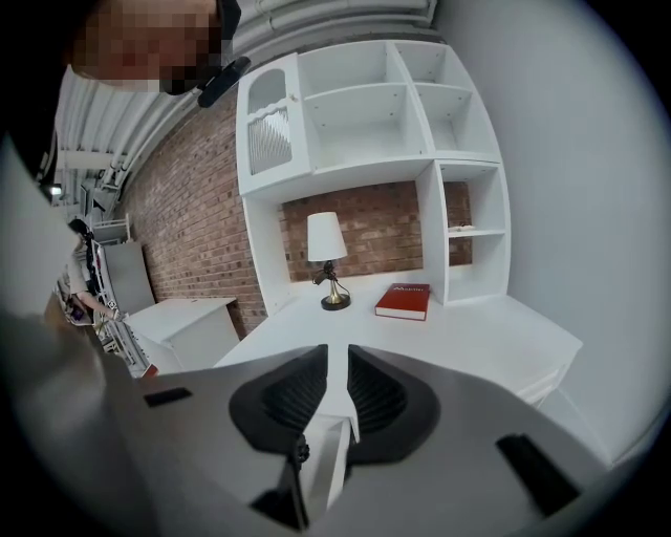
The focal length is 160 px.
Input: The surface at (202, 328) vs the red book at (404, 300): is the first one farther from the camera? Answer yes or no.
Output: Yes.
